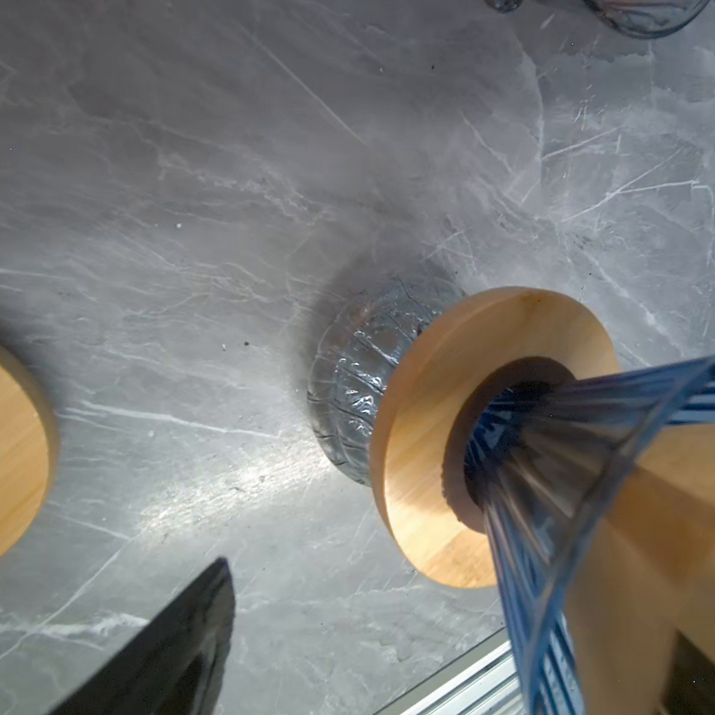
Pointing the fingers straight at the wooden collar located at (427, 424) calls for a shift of 0.7 centimetres right and 1.7 centimetres up.
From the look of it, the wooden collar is 11.9 centimetres from the camera.
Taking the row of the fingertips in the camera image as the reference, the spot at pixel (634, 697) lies below it.
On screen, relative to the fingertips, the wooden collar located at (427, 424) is higher.
